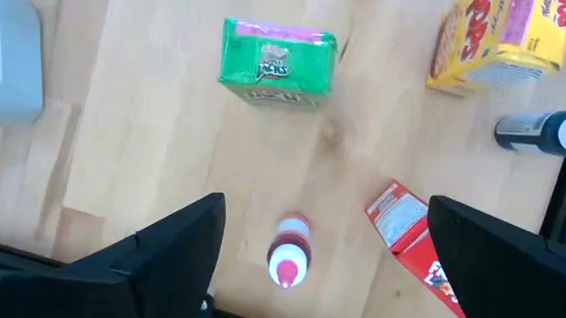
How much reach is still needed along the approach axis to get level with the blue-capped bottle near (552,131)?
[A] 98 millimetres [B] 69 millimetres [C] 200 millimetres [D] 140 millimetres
D

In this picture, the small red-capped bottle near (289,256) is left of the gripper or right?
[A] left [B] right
A

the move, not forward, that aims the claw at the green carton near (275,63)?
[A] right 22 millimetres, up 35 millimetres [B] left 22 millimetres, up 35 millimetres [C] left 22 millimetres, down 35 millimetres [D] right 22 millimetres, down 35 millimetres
B

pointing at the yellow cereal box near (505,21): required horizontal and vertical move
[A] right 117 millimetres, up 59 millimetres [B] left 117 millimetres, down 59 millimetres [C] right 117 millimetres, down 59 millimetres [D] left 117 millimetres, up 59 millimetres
A

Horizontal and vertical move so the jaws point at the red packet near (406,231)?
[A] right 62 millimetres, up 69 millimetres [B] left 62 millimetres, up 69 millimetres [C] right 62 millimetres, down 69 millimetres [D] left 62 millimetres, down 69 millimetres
C

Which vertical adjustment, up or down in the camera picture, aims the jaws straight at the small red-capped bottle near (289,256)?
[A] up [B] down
B

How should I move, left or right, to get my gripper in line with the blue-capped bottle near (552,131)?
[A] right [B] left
A

